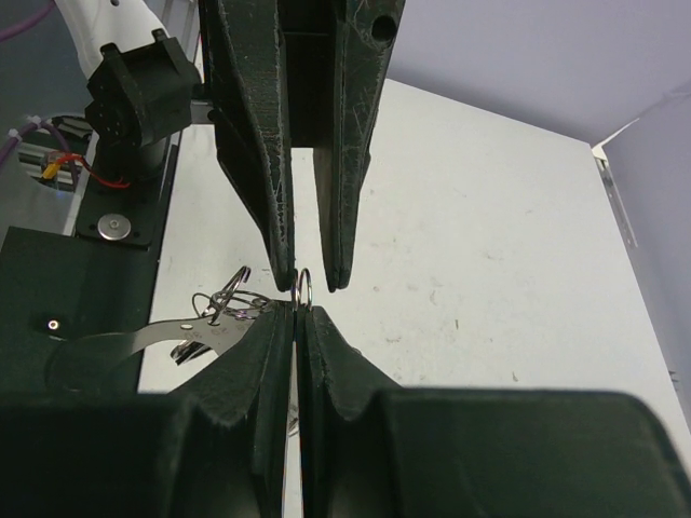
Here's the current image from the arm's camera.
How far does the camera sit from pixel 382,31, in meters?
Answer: 0.147 m.
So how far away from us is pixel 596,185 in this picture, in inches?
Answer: 33.2 in.
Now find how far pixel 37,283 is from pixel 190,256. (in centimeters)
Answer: 13.8 cm.
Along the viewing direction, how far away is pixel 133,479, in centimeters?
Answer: 3.0 cm.
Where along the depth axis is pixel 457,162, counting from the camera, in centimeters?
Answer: 70.8 cm.
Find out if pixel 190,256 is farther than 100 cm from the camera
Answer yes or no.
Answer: No.
